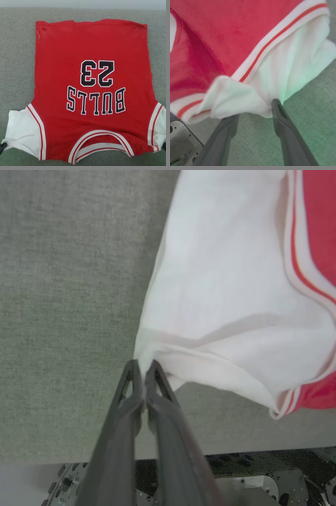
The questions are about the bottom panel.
Input: What distance is point 246,382 from the camera at? Give it in cm.
Output: 14.1 cm
Input: What distance is point 216,394 from the camera at? Give it in cm.
Output: 15.8 cm
Input: What distance is point 62,352 from the camera at? Give it in cm.
Output: 11.4 cm
Input: What distance is point 16,248 from the camera at? Give it in cm.
Output: 9.9 cm
Input: What distance is point 63,451 from the camera at? Give it in cm.
Output: 13.1 cm
Input: What distance is point 320,340 from the camera at? Give it in cm.
Output: 14.9 cm
